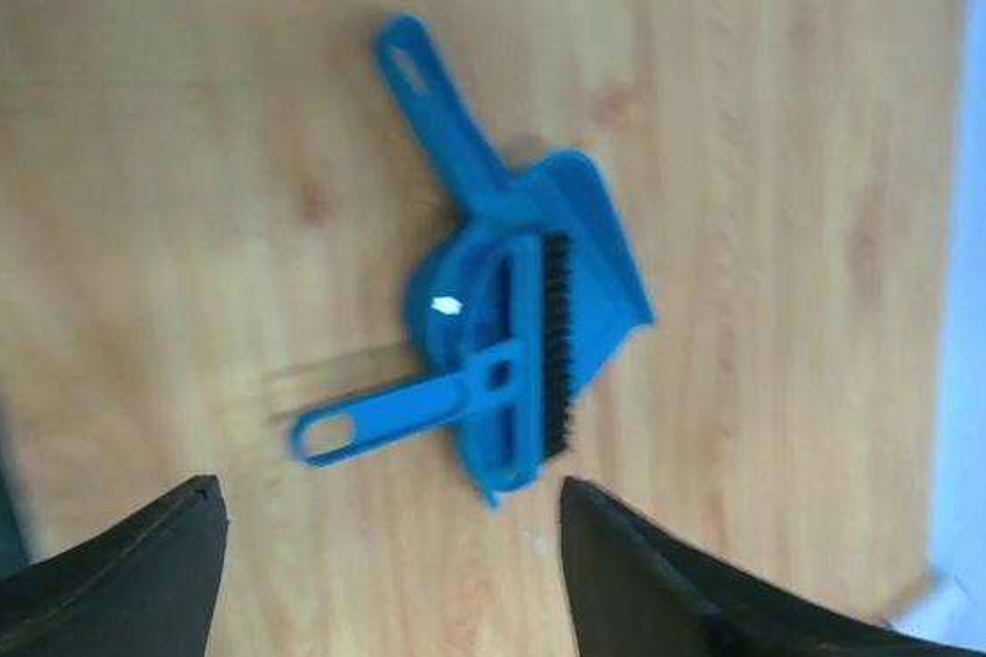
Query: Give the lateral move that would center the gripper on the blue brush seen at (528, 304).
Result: For the blue brush seen at (528, 304): 6.1 cm to the right.
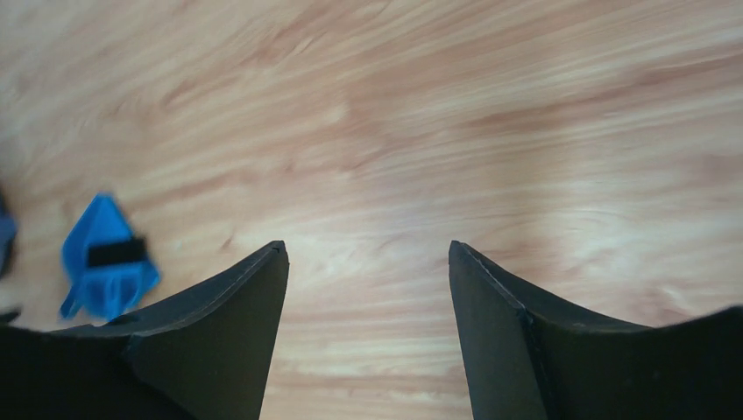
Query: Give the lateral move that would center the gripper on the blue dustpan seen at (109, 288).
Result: For the blue dustpan seen at (109, 288): 29.6 cm to the left.
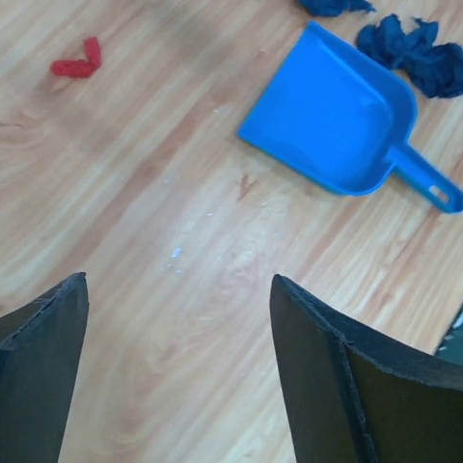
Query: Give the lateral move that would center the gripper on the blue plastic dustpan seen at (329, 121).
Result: For the blue plastic dustpan seen at (329, 121): 12.1 cm to the right.
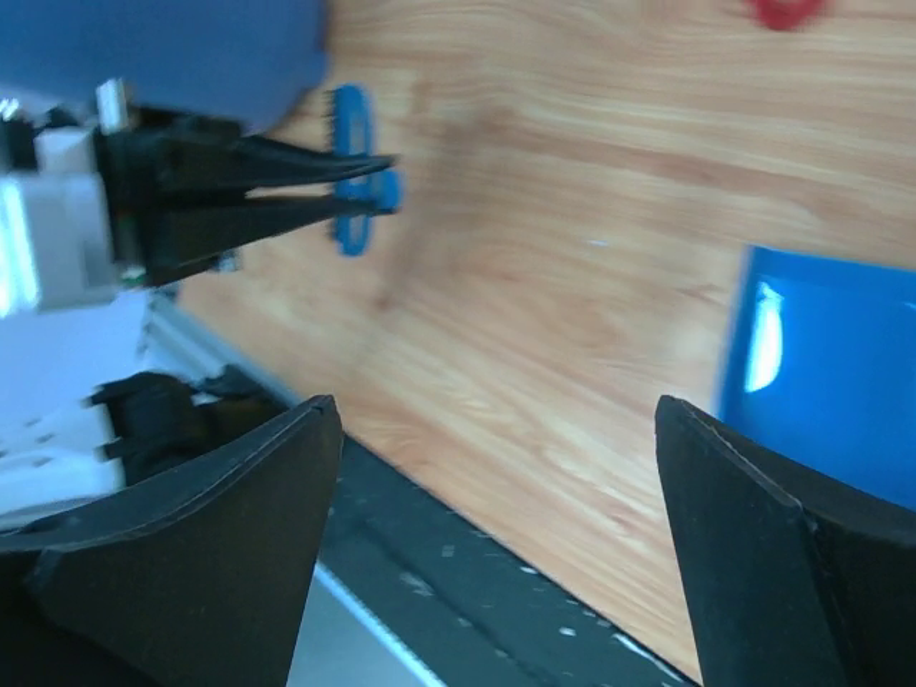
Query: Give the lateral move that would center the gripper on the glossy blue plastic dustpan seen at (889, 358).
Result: For the glossy blue plastic dustpan seen at (889, 358): 18.8 cm to the right.
